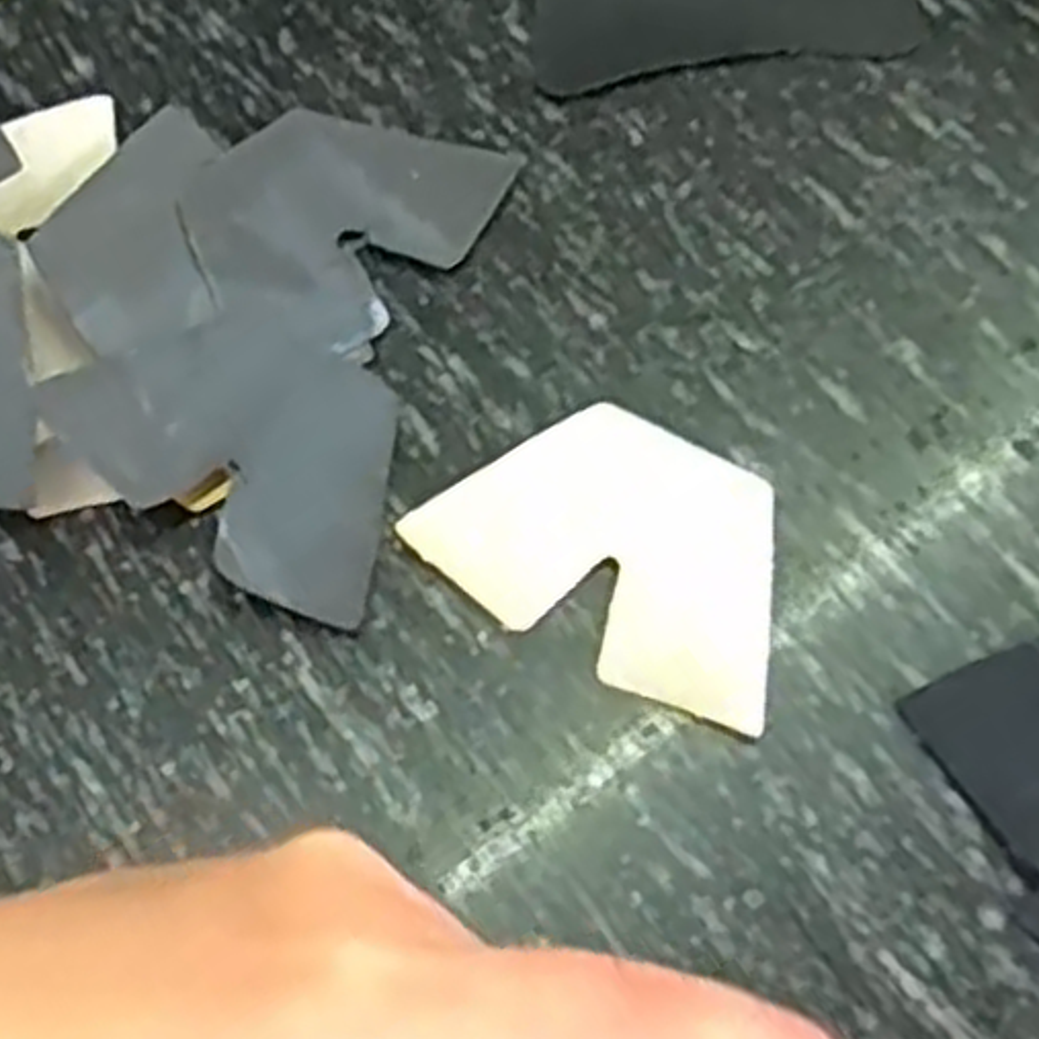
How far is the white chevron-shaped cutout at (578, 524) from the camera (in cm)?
29.8
